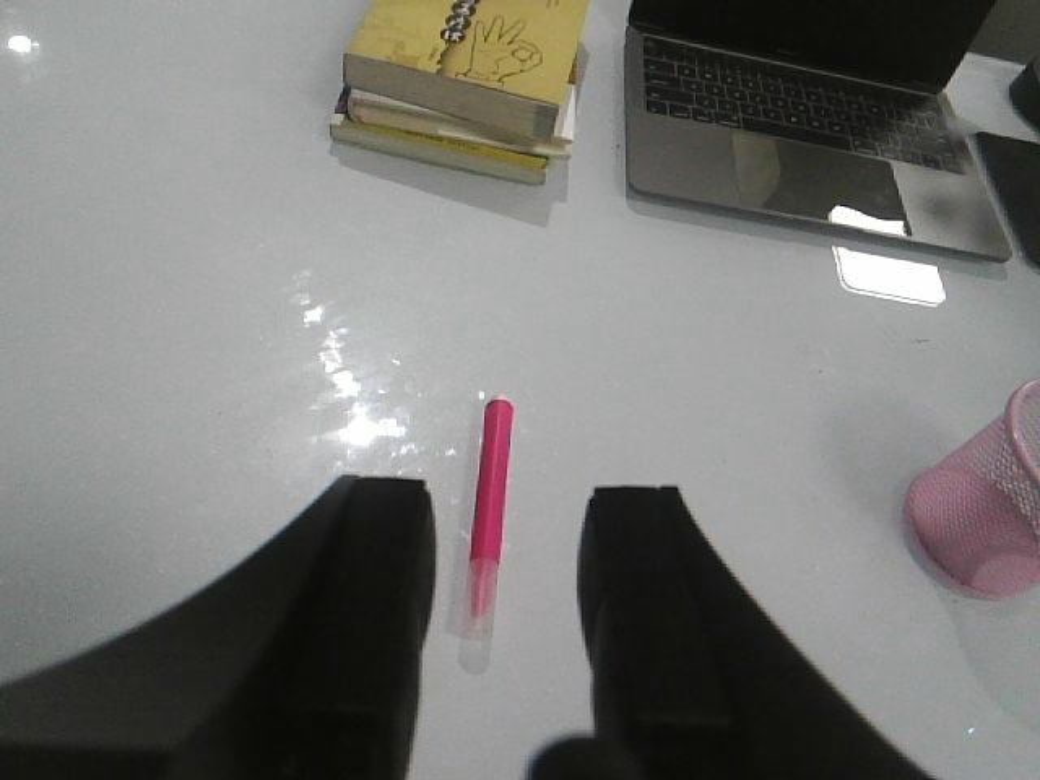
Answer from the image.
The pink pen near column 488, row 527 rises 0.016 meters from the table.
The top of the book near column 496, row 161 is 0.016 meters above the table.
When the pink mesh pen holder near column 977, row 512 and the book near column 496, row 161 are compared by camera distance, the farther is the book.
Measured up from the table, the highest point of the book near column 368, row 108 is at 0.033 meters.
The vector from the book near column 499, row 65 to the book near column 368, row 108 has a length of 0.094 meters.
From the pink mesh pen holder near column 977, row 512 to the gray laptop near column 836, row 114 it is 0.388 meters.
